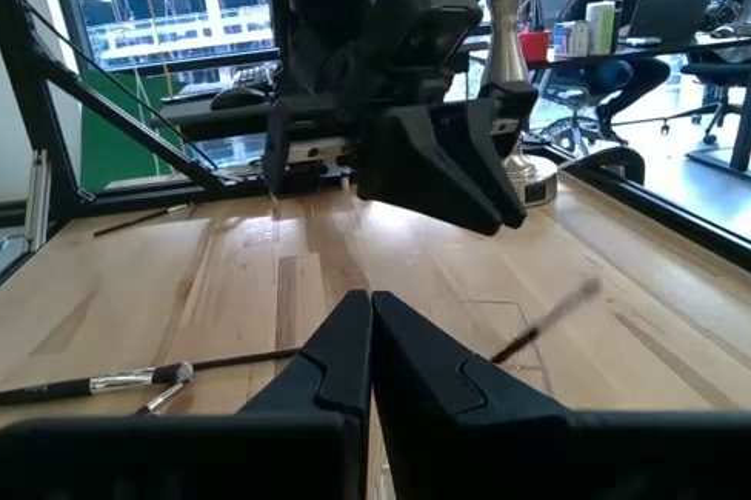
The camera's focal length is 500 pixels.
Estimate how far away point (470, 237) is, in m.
0.549
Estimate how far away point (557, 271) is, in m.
0.463
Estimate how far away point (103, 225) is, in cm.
70.7
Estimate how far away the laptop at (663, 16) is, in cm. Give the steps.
Actual size: about 34.4 cm
Edges: (633, 19), (703, 13)
Size in pixels = sqrt((703 - 633)^2 + (19 - 13)^2) = 70 px
Distance from the camera = focal length * actual size / size in pixels = 500 * 34.4 / 70 = 245.7 cm
